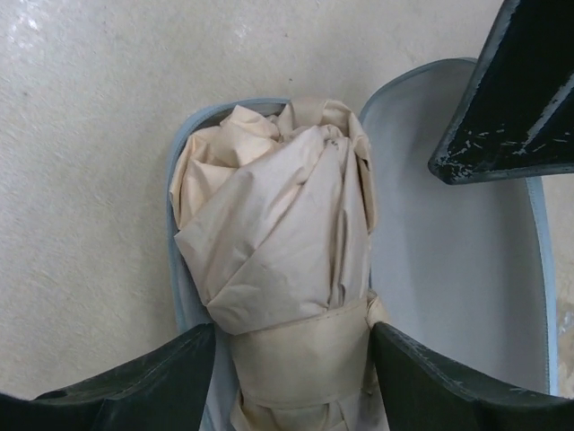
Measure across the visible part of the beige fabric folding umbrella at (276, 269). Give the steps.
Physical size ~ 6.1 cm
Edge pixels: (193, 278), (369, 261)
Apparent size = sqrt((369 - 193)**2 + (278 - 261)**2) = 177 px
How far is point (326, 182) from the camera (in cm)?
12.7
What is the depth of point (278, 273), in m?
0.119
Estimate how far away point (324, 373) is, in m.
0.127
